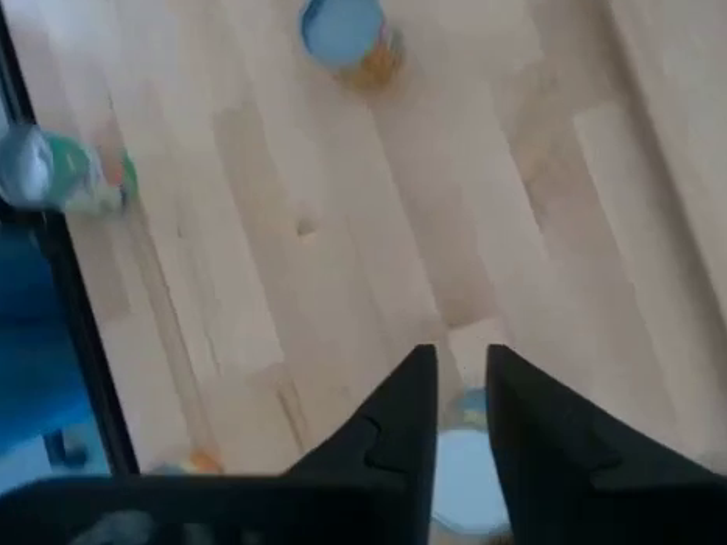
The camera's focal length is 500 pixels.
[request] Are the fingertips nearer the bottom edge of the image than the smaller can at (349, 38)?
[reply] Yes.
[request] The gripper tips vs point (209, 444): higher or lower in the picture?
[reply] Higher.
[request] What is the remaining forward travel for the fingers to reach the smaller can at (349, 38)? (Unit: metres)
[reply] 0.301 m.
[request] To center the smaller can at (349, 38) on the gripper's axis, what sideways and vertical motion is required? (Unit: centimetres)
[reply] Left by 5.7 cm / up by 9.0 cm.
